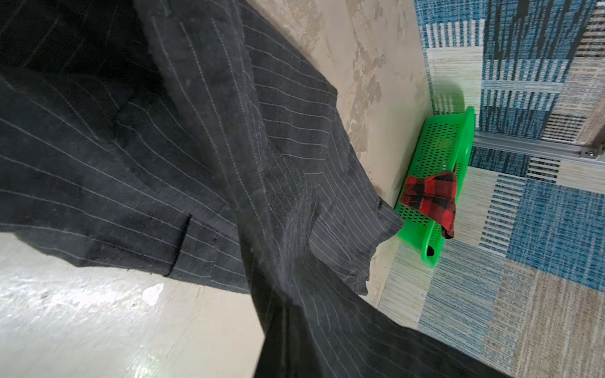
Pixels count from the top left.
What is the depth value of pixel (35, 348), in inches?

6.6

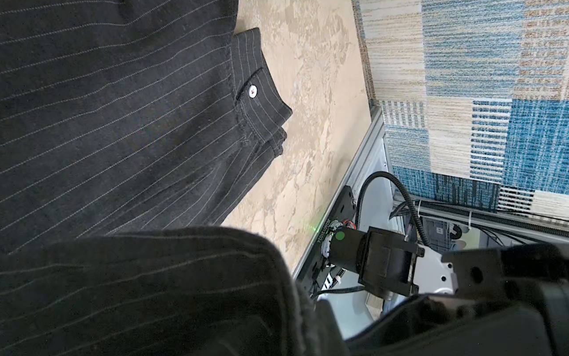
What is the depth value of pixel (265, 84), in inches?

12.1

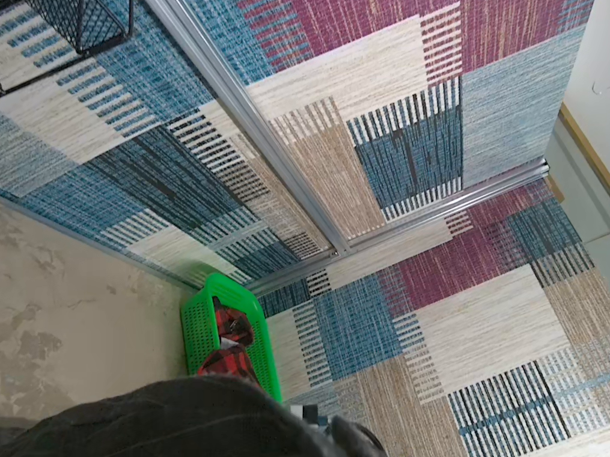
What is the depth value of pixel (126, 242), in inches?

34.6

